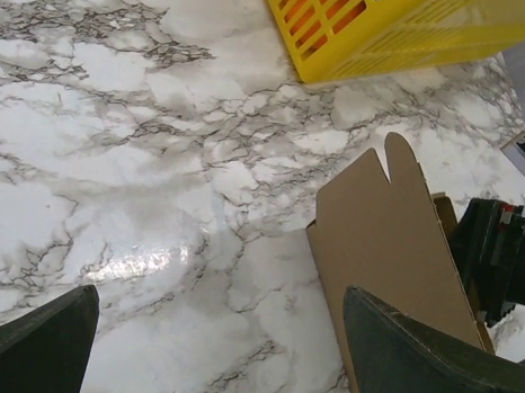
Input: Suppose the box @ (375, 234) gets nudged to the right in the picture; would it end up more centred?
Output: no
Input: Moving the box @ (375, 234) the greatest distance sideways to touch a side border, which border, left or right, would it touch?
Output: left
